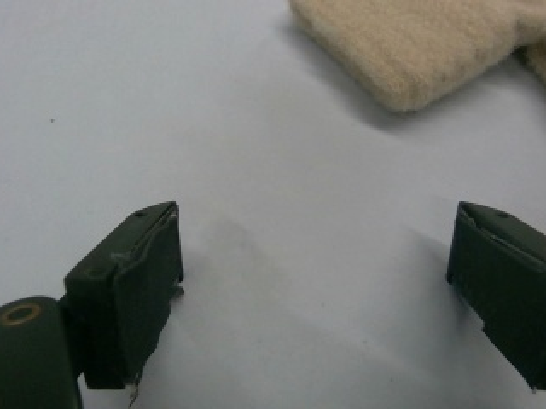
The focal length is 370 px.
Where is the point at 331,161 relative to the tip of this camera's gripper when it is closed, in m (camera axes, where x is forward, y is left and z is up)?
(0.012, -0.007, 0.021)

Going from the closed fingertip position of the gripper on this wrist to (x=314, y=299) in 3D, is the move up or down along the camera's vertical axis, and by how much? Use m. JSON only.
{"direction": "down", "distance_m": 0.020}

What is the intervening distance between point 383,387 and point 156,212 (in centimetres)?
7.0

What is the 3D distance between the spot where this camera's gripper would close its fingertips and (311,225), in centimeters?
0.1

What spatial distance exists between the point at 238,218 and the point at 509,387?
0.09 m

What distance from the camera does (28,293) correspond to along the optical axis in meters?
0.11

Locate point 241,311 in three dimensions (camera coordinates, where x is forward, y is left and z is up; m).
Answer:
(0.101, 0.008, -0.029)

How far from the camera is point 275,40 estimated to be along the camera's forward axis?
153 mm

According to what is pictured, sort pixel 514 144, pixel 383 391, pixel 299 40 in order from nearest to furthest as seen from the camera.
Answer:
pixel 383 391 → pixel 514 144 → pixel 299 40

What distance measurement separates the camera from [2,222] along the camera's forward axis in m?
0.12

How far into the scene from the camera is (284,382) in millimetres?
92

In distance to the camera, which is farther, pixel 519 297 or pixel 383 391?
pixel 383 391

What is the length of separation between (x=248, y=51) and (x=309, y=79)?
2.9 cm

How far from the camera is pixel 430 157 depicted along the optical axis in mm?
123

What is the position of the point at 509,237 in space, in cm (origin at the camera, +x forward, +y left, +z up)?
(7.1, -4.6, -0.7)

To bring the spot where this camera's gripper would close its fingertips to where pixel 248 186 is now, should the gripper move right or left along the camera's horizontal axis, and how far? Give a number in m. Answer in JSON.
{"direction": "left", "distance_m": 0.020}

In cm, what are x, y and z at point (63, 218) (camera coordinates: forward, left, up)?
(11.7, 6.5, -0.4)

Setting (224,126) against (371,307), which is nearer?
(371,307)

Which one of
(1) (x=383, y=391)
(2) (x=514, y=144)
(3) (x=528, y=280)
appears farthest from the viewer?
(2) (x=514, y=144)

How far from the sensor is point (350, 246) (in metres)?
0.11

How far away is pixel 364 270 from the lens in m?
0.11

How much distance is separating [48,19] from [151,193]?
107 mm

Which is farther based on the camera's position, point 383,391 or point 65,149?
point 65,149

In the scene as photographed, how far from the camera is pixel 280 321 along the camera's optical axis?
0.326ft

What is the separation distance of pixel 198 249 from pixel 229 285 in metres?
0.01

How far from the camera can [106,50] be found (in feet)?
0.50
